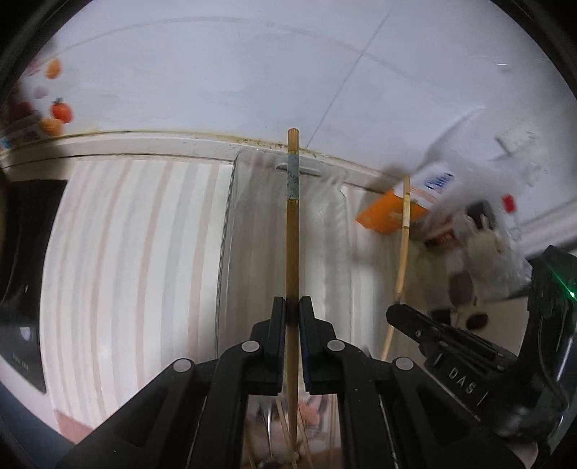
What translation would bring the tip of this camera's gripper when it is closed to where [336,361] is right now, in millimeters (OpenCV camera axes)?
(17, 8, -59)

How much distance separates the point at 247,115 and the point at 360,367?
307 mm

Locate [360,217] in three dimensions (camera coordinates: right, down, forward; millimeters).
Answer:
(119, -46, 363)

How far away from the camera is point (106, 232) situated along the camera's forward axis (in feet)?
0.822

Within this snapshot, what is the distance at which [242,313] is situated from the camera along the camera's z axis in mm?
281

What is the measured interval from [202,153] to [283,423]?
43.4cm

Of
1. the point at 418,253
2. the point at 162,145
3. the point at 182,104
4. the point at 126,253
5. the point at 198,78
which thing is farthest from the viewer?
the point at 418,253

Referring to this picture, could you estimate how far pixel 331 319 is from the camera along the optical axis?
313 mm

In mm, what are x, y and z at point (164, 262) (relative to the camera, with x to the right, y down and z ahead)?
(-173, 24, 270)

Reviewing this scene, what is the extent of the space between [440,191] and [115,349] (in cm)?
52.0

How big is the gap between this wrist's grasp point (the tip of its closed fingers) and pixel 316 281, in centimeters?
19.8

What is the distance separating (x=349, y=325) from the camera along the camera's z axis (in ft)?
1.046

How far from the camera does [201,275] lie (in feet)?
0.922

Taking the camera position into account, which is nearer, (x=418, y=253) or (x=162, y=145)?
(x=162, y=145)

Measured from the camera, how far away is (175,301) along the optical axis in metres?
0.261

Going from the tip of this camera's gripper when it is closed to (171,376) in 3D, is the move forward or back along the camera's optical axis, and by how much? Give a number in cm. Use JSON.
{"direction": "back", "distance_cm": 7.4}

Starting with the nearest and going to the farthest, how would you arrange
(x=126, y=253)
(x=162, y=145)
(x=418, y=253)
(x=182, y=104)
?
(x=182, y=104)
(x=126, y=253)
(x=162, y=145)
(x=418, y=253)

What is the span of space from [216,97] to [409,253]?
0.425 meters

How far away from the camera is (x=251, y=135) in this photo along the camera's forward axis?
30.3 cm

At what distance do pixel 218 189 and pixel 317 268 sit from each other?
19.4 centimetres

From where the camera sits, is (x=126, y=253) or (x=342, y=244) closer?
(x=126, y=253)

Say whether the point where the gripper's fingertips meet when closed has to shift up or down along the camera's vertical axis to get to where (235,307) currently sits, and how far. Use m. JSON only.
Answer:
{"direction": "down", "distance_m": 0.049}

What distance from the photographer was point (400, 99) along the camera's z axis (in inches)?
8.29

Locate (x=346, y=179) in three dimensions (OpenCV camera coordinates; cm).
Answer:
(10.3, -11.8, 38.3)

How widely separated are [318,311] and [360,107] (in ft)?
0.953

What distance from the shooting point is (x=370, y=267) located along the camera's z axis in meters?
0.358

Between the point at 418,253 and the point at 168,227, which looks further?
the point at 418,253
